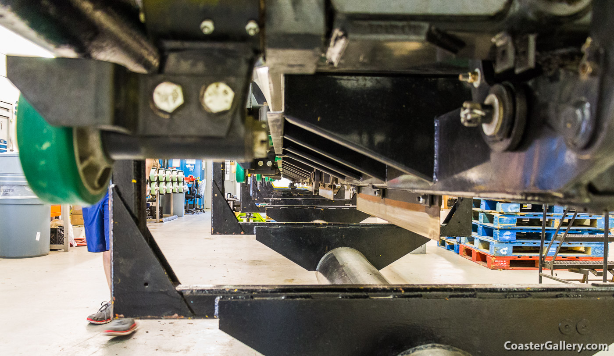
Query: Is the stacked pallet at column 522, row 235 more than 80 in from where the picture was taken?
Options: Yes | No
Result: Yes
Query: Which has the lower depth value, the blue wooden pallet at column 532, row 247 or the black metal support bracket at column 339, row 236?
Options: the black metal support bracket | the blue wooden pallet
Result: the black metal support bracket
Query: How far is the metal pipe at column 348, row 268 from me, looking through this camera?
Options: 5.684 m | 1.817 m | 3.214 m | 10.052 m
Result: 1.817 m
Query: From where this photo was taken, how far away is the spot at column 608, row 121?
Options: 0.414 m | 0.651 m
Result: 0.651 m
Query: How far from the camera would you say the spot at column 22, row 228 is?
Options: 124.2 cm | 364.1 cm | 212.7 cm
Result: 364.1 cm
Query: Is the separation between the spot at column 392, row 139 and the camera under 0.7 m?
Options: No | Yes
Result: No
